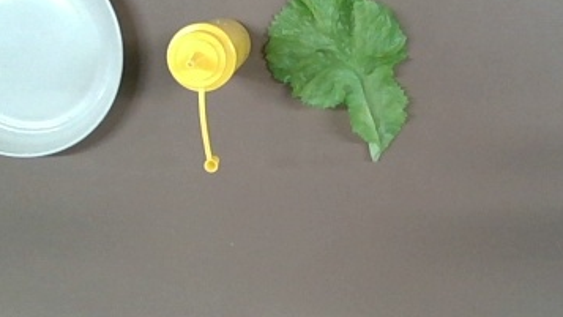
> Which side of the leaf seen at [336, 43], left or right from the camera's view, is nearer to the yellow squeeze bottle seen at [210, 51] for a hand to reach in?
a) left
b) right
a) left
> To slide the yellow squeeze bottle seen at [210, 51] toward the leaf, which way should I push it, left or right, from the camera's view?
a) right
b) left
a) right
